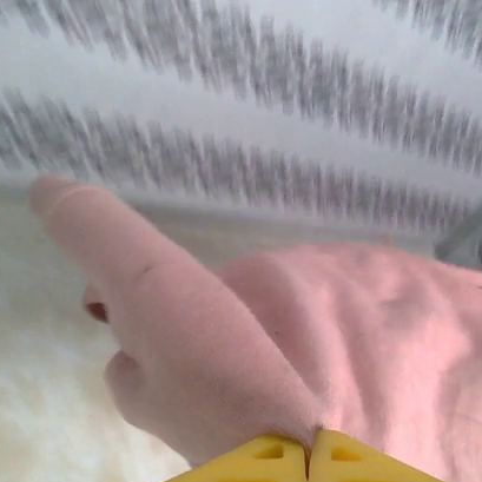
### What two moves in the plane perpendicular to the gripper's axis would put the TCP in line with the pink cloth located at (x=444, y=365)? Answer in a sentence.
To line the gripper up with the pink cloth located at (x=444, y=365) in its own frame, it should move 5.3 centimeters right and 3.4 centimeters down.

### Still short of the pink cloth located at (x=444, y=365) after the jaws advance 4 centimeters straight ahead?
Yes

